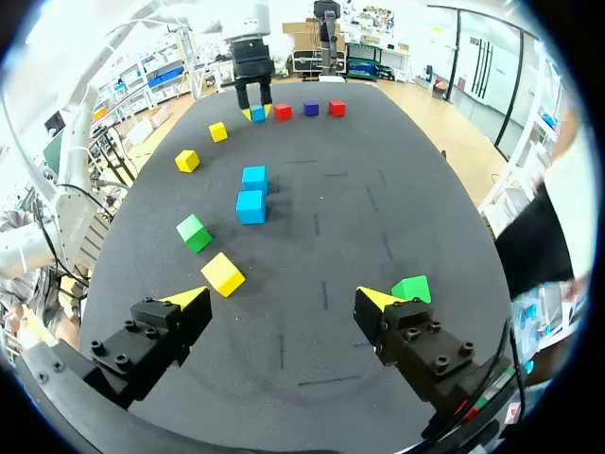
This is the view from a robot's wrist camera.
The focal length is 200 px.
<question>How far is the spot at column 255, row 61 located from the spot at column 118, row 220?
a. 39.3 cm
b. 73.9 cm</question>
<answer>a</answer>
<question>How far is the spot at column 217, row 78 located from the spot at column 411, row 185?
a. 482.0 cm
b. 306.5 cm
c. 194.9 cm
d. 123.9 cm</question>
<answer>b</answer>
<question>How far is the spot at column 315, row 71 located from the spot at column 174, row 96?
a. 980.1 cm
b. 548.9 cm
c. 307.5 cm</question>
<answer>c</answer>
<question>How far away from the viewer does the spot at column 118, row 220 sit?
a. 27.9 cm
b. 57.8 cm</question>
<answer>a</answer>
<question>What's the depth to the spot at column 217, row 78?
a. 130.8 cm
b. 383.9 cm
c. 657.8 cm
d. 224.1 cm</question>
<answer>d</answer>
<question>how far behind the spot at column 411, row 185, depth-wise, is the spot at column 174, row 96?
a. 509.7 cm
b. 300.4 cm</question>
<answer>b</answer>
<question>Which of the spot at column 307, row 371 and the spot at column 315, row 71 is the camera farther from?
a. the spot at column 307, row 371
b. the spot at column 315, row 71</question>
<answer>b</answer>
